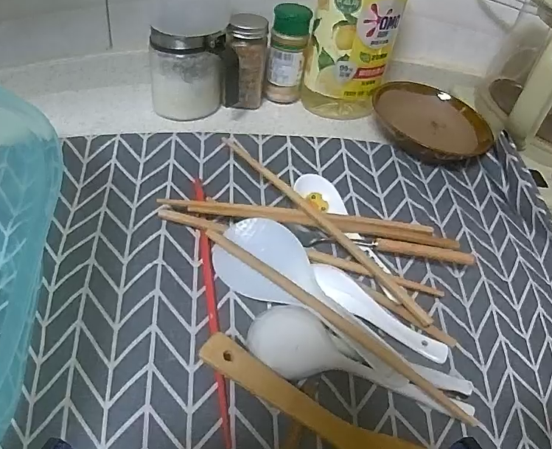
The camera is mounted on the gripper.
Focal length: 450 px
Operator: Range to pixel (332,360)? Reply in plain English.
Robot: The range from the camera to pixel (332,360) is 11.0 in.
Operator: Estimate the real-world distance between pixel (455,133) and pixel (450,403). Reply in plain English.
Robot: Going straight from pixel (455,133) to pixel (450,403) covers 12.9 in.
Operator: In this picture, how far from the camera is pixel (450,403)? Reply in plain English.
Robot: The range from the camera to pixel (450,403) is 10.9 in.
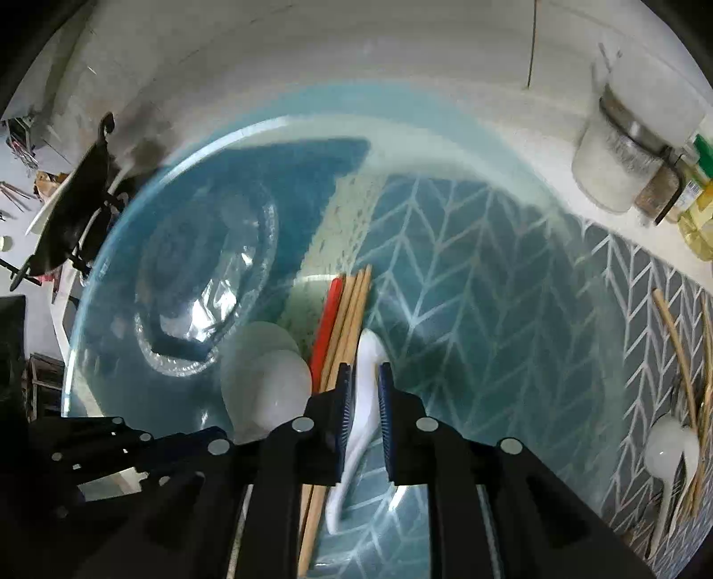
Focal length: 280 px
Operator: Range to pixel (469,361)? Reply in plain English.
Robot: The range from the camera to pixel (469,361) is 6.2 in.
Operator: Estimate the real-world distance between pixel (527,246) and pixel (461,173). Reply in plain English.
Robot: Going straight from pixel (527,246) to pixel (461,173) covers 3.4 in.
Operator: In this picture, how far from the camera is pixel (527,246)? Reply in plain English.
Robot: The range from the camera to pixel (527,246) is 6.6 in.
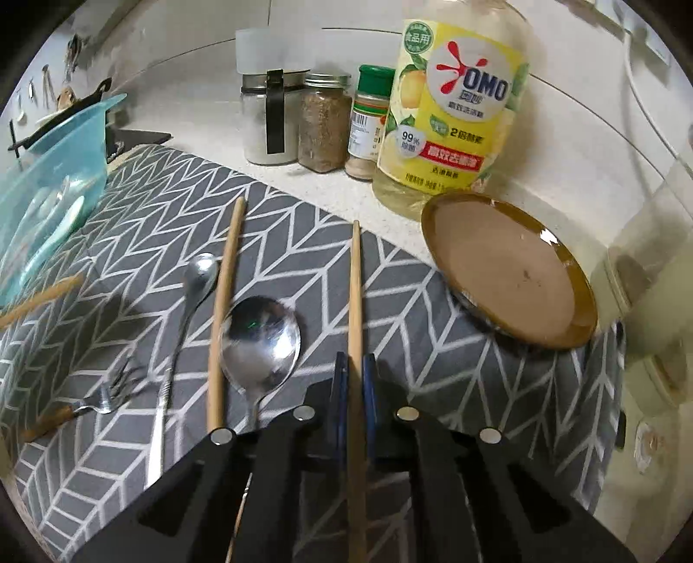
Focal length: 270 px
Operator: Range to pixel (407,373)? Reply in plain English.
Robot: The range from the camera to pixel (407,373) is 5.1 in.
Operator: Estimate the real-world distance between pixel (158,353) and pixel (180,363). Reply in plain English.
Robot: Going straight from pixel (158,353) to pixel (180,363) covers 0.7 in.
Operator: In this picture, how far from the camera is pixel (173,290)? Reply in plain English.
Robot: The range from the camera to pixel (173,290) is 5.5 in.
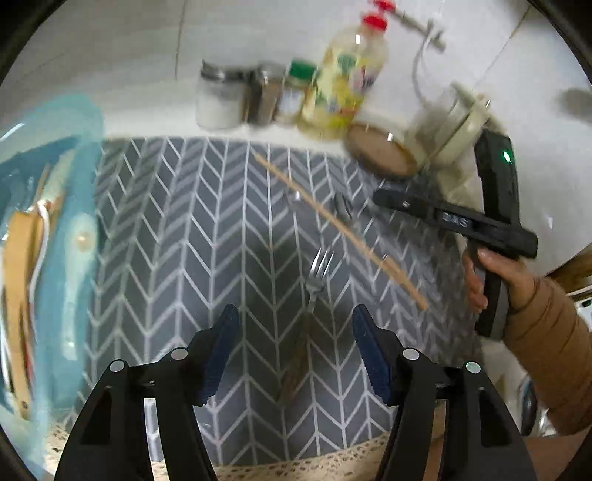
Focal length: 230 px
Operator: Range to pixel (436,111)? Reply in plain English.
Robot: The range from the camera to pixel (436,111) is 13.9 in.
Operator: Estimate the real-world distance between pixel (436,111) and pixel (443,222). Reply in plain English.
Robot: Going straight from pixel (436,111) to pixel (443,222) covers 15.4 in.
Operator: In this picture, how far from the camera is pixel (234,64)? Reply in plain English.
Robot: The range from the camera to pixel (234,64) is 7.8 in.
